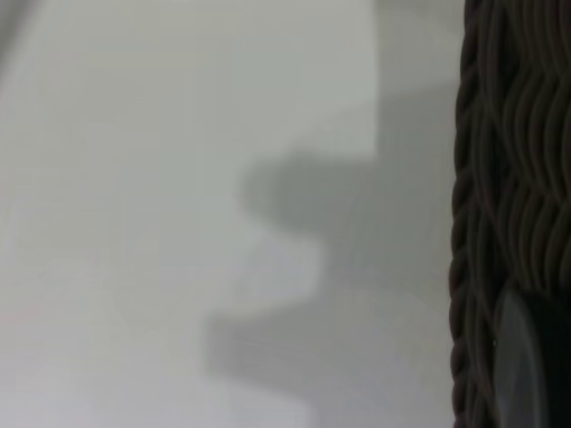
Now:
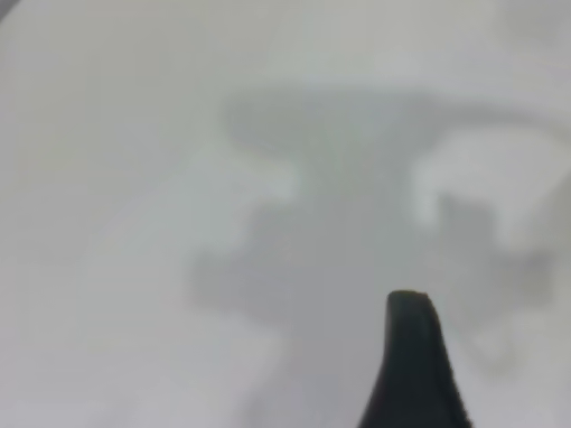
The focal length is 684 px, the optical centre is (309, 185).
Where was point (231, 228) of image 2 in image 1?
[199, 378]
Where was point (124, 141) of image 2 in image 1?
[65, 326]
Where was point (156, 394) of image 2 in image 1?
out of view
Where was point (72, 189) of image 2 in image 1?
[28, 392]
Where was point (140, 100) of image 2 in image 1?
[68, 279]
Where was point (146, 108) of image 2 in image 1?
[76, 285]
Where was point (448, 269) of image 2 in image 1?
[432, 349]
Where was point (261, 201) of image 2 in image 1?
[220, 340]
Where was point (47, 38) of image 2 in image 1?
out of view
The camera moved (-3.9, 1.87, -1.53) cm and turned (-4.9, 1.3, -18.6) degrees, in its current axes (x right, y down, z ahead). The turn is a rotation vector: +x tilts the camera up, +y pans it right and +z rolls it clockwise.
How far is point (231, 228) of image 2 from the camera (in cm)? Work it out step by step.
Same point in image 1: (199, 378)
Lens distortion: small
Without the rotation = (199, 378) rotated by (4.9, -1.3, 18.6) degrees = (139, 271)
Parallax in x = 139 - 231 = -92 px
Pixels from centre = 139 - 309 = -170 px
Depth = (focal length × move right - pixels from centre × move ahead) / parallax = (684 × (-3.9) - (-170) × (-1.53)) / (-92) = (-2667.6 - 260.1) / (-92) = -2927.7 / (-92) = 31.8 cm
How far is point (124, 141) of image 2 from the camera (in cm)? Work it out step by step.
Same point in image 1: (65, 326)
Lens distortion: small
Without the rotation = (65, 326) rotated by (4.9, -1.3, 18.6) degrees = (27, 181)
Parallax in x = 27 - 124 = -97 px
Pixels from centre = 27 - 309 = -282 px
Depth = (focal length × move right - pixels from centre × move ahead) / parallax = (684 × (-3.9) - (-282) × (-1.53)) / (-97) = (-2667.6 - 431.46) / (-97) = -3099.06 / (-97) = 31.9 cm
